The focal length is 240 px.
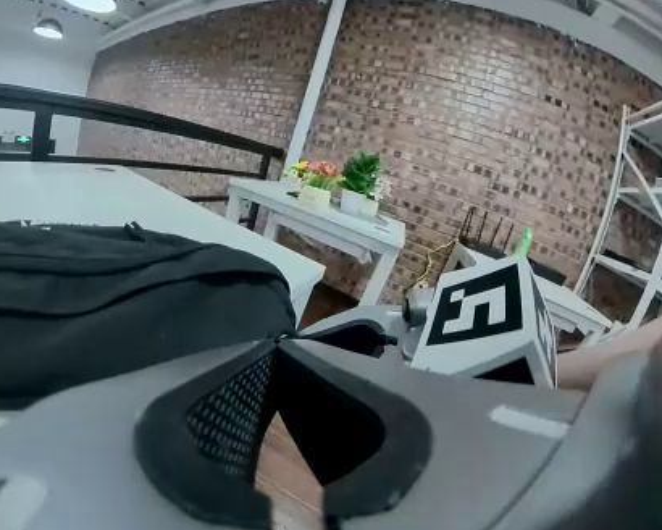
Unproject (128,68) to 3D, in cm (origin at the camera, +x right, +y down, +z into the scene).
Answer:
(-308.7, -306.5, 220.5)

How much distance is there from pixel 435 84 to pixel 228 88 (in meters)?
1.814

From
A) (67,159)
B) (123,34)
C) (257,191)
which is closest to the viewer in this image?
(67,159)

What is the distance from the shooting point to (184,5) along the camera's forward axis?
154.2cm

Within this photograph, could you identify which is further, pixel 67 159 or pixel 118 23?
pixel 118 23

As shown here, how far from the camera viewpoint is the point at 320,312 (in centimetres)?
172.1

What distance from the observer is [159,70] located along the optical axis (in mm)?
2011

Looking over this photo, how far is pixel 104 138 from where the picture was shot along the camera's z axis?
274.3cm

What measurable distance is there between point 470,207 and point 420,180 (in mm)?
365

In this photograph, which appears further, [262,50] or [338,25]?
[262,50]

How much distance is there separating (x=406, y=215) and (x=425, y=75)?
0.965 metres

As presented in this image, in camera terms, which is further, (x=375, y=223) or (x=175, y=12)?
(x=175, y=12)

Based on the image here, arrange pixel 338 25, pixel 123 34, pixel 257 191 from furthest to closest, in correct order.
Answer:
pixel 123 34 > pixel 338 25 > pixel 257 191

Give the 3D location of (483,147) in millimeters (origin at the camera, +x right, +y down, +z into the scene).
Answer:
(999, -690, 1371)

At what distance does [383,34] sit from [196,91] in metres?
1.962

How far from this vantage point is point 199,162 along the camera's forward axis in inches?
83.02

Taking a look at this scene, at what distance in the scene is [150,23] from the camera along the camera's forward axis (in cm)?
181.4

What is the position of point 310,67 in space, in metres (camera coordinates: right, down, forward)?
(-0.090, -1.538, 1.537)

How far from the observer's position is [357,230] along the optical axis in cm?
91.9

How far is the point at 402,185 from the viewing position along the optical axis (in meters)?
1.585

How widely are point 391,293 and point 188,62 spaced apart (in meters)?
3.184

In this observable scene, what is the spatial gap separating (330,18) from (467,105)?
113.8 cm

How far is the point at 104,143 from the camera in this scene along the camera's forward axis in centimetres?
276.1
